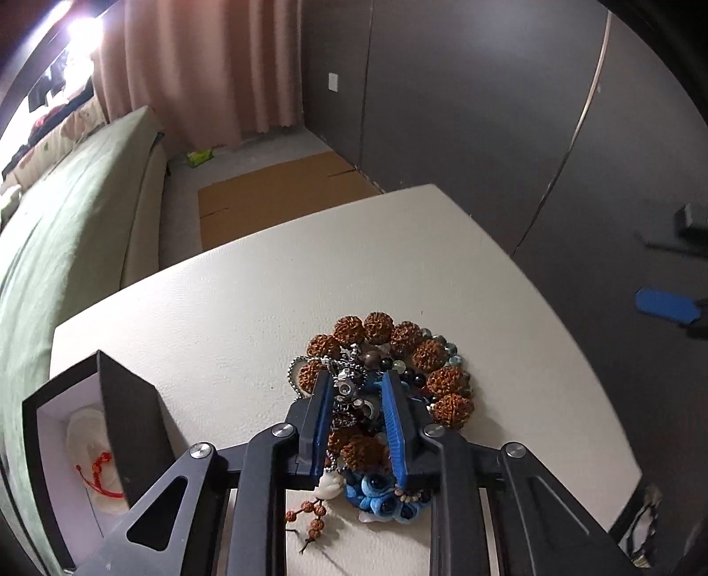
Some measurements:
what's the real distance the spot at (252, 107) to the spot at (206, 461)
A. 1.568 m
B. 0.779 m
A. 1.568 m
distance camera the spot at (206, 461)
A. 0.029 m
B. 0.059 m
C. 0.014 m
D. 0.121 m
B. 0.059 m
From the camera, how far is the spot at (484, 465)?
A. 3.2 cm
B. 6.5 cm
B. 6.5 cm
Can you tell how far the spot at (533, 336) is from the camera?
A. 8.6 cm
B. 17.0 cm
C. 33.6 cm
B. 17.0 cm
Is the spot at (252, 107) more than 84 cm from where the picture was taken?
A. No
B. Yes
B. Yes
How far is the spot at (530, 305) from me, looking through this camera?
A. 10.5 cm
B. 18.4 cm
B. 18.4 cm
